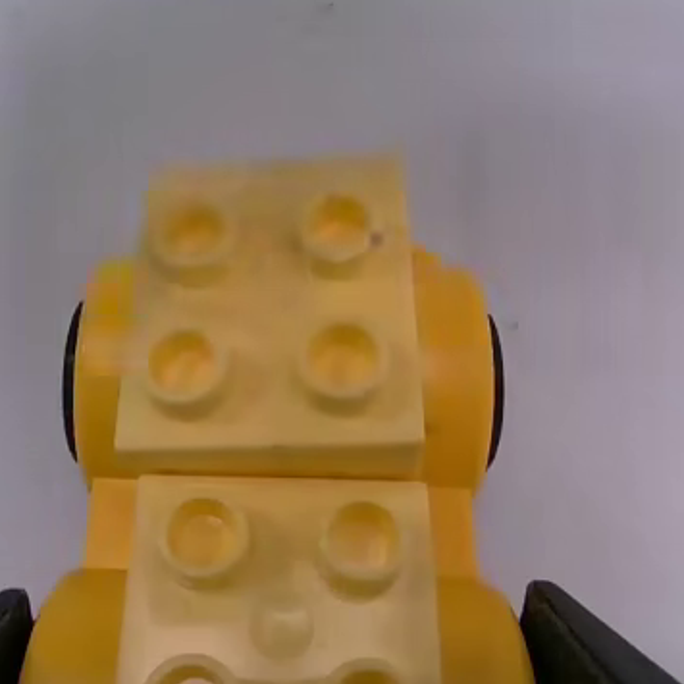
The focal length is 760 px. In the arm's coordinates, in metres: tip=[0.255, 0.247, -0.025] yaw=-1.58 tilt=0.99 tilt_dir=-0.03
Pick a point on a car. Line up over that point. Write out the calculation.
Car: at (268, 384)
Going straight down, the gripper lands at: (279, 630)
Gap right in the image: about -0.002 m
Gap up in the image: about 0.020 m
Image right, in the arm's axes = (cos(yaw), sin(yaw)) = (cos(-1.58), sin(-1.58)) = (-0.009, -1.000)
Image up, in the arm's axes = (-sin(yaw), cos(yaw)) = (1.000, -0.009)
Move = gap right * image right + gap up * image up = -0.002 * (-0.009, -1.000) + 0.020 * (1.000, -0.009) = (0.020, 0.002) m
New position = tip + move = (0.255, 0.247) + (0.020, 0.002) = (0.275, 0.249) m
Length of the move = sqrt(0.020^2 + 0.002^2) = 0.02010 m
Lined up before moving (within 0.02 m)? 0.02010 >= 0.02, so no
